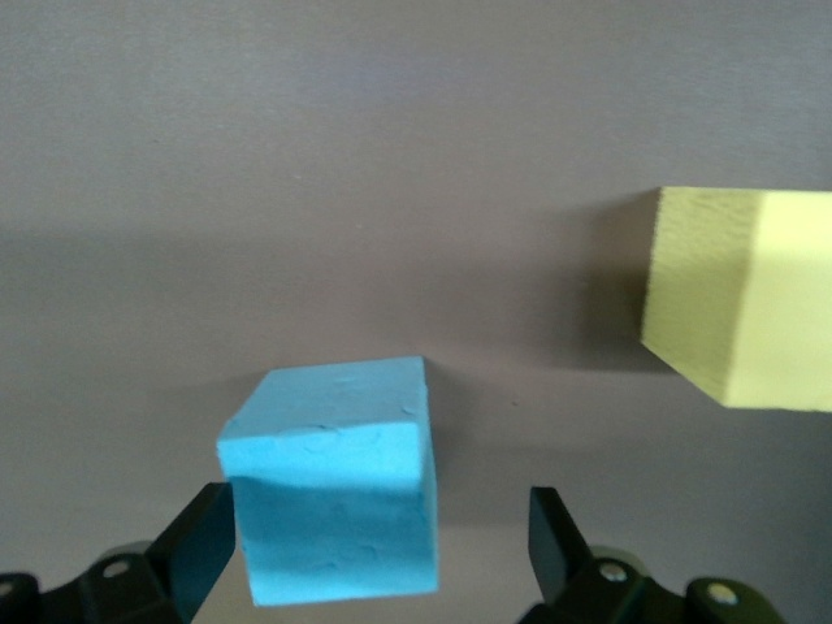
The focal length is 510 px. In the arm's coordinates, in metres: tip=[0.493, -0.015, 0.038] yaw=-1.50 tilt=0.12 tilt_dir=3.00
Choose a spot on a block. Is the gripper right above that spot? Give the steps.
Block: at (737, 308)
Spot straight below the gripper: (386, 497)
Gap right in the image ~ 0.097 m
Gap up in the image ~ 0.065 m
Image right, in the arm's axes = (cos(yaw), sin(yaw)) = (cos(-1.50), sin(-1.50)) = (0.071, -0.997)
Image up, in the arm's axes = (-sin(yaw), cos(yaw)) = (0.997, 0.071)
Move = gap right * image right + gap up * image up = 0.097 * (0.071, -0.997) + 0.065 * (0.997, 0.071) = (0.072, -0.092) m
Target = tip + move = (0.493, -0.015) + (0.072, -0.092) = (0.565, -0.107) m
Distance to move = sqrt(0.072**2 + (-0.092)**2) = 0.117 m
Lined up (within 0.02 m)? 0.117 >= 0.02, so no
